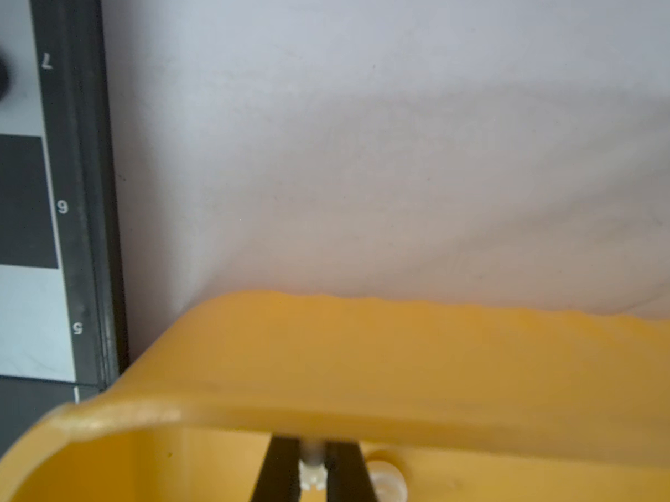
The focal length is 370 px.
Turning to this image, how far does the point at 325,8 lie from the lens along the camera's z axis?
0.099 metres

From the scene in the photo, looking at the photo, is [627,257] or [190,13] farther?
[627,257]

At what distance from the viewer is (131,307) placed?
0.421ft

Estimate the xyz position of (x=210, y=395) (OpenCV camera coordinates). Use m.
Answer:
(-0.021, 0.022, 0.063)

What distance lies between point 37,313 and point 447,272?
0.127 m

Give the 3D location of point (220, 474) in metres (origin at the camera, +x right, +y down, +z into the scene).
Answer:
(-0.045, 0.080, 0.149)

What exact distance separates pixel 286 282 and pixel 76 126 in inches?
2.90

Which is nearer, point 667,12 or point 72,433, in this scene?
point 72,433

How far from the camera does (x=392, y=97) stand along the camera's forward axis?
10.7 cm

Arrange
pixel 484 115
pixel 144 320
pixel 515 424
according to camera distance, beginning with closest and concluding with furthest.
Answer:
1. pixel 515 424
2. pixel 484 115
3. pixel 144 320

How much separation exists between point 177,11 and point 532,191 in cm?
11.6

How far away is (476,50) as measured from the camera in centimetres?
10.3

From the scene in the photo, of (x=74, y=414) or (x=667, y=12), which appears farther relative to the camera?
(x=667, y=12)

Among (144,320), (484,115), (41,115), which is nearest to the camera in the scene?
(41,115)

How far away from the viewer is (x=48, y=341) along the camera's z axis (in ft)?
0.362

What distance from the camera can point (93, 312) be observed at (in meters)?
0.106

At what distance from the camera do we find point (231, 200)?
116mm

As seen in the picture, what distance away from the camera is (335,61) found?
104 mm

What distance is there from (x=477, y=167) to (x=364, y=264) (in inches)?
1.75

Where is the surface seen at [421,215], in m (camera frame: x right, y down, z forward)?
(0.027, -0.011, 0.119)

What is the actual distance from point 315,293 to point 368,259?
0.069 feet

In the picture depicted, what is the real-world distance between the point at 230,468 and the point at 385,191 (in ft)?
0.379

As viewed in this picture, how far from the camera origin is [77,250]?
101mm
